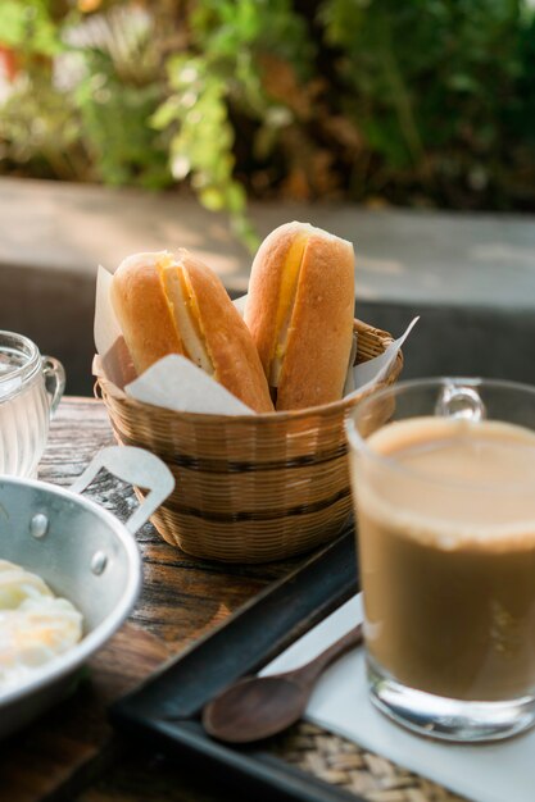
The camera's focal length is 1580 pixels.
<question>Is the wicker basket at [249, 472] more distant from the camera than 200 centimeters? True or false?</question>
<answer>false</answer>
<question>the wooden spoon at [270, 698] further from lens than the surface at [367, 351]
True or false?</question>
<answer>false</answer>
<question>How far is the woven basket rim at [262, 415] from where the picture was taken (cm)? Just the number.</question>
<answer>73</answer>
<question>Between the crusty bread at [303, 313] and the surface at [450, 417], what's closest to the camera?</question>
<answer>surface at [450, 417]</answer>
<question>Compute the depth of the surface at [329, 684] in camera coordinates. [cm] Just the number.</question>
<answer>67</answer>
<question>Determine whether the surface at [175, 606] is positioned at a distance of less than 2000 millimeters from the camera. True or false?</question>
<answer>true</answer>
